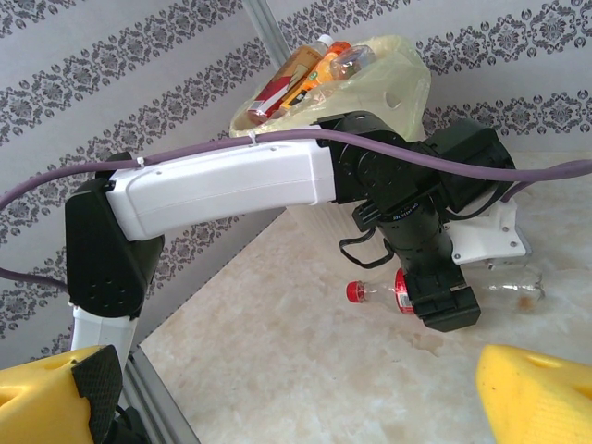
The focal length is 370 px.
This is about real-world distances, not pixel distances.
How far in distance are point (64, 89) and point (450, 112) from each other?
73.3 centimetres

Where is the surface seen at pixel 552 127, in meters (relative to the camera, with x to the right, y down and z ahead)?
(0.424, -0.163, 0.594)

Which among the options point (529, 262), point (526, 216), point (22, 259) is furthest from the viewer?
point (22, 259)

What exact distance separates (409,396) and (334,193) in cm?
26.6

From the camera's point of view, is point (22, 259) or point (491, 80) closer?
point (491, 80)

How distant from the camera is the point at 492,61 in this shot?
1.949 ft

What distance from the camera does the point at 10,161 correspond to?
2.080 feet

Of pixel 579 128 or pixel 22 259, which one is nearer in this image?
pixel 579 128

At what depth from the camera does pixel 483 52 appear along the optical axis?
0.59 meters

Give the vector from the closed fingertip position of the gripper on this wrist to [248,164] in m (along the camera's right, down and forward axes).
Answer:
(-0.037, -0.083, 0.187)

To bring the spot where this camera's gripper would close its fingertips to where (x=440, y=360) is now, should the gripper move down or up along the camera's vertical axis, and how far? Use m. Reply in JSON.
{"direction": "down", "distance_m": 0.123}

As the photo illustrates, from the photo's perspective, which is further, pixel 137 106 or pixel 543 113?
pixel 137 106

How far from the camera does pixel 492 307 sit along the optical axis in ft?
1.46

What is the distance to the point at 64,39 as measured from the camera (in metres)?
0.65

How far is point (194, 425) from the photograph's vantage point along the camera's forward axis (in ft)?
1.70

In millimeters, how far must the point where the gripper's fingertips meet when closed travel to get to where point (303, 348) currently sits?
468

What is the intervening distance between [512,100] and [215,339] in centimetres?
66.2

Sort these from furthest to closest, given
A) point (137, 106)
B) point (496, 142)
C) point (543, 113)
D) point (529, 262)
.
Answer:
1. point (137, 106)
2. point (543, 113)
3. point (529, 262)
4. point (496, 142)

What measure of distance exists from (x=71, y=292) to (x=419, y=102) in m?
0.41

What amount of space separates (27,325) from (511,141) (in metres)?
0.97

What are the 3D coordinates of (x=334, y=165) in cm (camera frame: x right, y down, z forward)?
(3.0, -4.7, 28.4)

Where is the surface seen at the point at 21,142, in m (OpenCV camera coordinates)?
(-0.488, -0.148, 0.640)

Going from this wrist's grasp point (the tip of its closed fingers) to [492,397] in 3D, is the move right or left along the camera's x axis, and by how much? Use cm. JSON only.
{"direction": "right", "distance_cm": 4.7}

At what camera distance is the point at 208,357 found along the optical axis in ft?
2.04

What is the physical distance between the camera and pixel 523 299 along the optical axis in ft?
1.37

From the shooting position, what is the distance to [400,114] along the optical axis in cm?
42.1

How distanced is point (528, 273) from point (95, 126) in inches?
30.02
